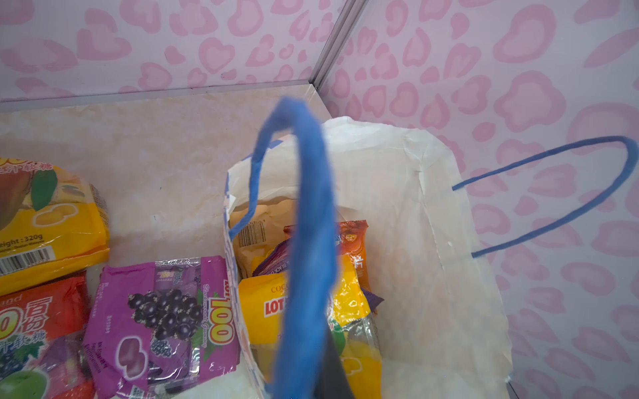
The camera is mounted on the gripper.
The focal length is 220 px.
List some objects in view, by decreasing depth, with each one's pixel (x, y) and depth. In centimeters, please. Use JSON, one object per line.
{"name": "brown snack package", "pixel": [256, 241], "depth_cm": 34.0}
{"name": "orange snack bag", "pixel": [350, 239], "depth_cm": 32.9}
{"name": "purple candy bag", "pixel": [167, 327], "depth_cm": 25.3}
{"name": "yellow candy bag", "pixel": [263, 299], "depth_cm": 22.5}

